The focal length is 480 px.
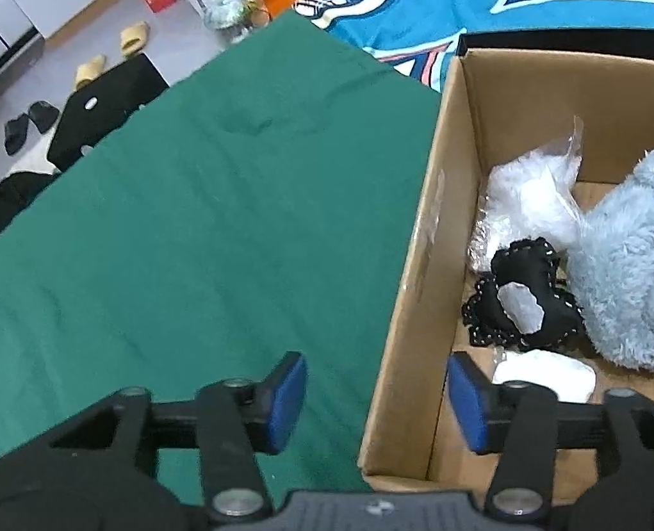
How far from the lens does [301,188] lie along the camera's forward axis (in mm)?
336

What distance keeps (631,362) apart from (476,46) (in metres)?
0.250

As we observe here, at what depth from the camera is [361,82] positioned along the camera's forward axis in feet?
1.196

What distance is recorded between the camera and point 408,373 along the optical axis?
0.162 metres

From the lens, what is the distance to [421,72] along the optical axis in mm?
347

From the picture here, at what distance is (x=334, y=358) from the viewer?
266 mm

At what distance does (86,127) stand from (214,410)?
3.451 feet

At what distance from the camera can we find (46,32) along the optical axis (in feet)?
6.322

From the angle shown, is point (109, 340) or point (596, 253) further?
point (109, 340)

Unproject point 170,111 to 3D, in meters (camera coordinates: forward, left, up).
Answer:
(0.448, 0.162, 0.154)

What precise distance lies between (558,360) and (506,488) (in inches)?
5.31

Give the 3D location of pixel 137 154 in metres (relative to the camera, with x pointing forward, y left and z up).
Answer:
(0.434, 0.188, 0.107)

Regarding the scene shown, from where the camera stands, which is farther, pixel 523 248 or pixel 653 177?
pixel 523 248

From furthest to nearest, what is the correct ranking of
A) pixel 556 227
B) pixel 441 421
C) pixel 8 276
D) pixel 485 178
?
pixel 8 276 → pixel 485 178 → pixel 441 421 → pixel 556 227

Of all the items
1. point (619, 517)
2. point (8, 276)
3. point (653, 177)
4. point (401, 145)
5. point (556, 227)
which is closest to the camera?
point (619, 517)

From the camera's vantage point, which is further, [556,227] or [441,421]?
[441,421]

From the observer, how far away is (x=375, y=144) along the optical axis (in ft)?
1.081

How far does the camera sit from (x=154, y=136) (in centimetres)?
43.6

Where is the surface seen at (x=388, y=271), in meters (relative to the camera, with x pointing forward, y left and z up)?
(0.279, -0.036, -0.004)

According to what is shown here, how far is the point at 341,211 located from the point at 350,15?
0.228 metres

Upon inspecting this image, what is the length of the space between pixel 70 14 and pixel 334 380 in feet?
8.209

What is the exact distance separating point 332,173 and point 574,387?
0.725ft

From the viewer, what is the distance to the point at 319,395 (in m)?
0.258
